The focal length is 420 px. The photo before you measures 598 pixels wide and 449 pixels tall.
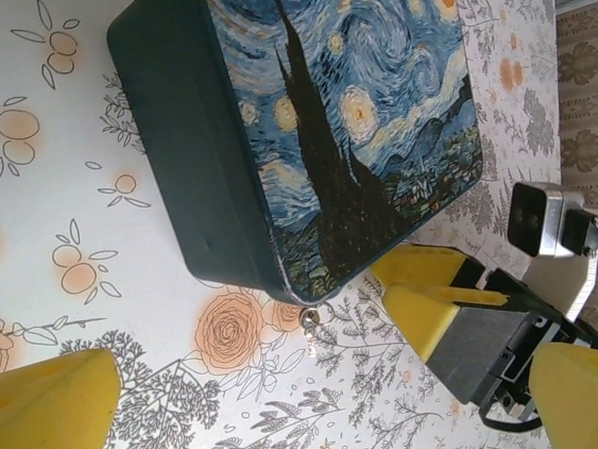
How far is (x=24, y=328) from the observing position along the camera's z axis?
155 mm

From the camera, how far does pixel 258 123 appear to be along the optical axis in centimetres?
13.4

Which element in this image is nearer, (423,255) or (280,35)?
(280,35)

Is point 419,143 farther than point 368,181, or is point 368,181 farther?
point 419,143

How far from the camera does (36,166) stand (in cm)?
15.7

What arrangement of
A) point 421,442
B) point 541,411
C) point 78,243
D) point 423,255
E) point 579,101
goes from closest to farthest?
point 541,411 < point 78,243 < point 423,255 < point 421,442 < point 579,101

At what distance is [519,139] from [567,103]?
0.243m

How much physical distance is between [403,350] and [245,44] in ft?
0.865

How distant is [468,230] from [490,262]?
0.062m

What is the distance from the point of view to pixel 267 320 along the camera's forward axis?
230mm

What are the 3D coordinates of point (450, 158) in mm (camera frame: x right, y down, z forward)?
(83, -36, 221)

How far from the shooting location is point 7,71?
0.151 meters

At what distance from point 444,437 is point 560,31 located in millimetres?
663

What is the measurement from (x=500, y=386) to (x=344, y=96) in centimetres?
18.0

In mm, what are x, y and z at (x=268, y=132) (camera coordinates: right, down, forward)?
(-10, -30, 136)

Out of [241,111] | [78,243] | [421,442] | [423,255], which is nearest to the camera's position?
[241,111]

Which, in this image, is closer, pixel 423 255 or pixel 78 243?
pixel 78 243

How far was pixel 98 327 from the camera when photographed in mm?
172

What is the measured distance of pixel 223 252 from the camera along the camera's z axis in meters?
0.165

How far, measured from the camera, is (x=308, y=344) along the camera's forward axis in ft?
0.827

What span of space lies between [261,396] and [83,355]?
0.515 feet

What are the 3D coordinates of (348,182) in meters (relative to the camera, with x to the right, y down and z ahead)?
(0.020, -0.017, 0.163)

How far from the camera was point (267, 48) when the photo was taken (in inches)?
5.35
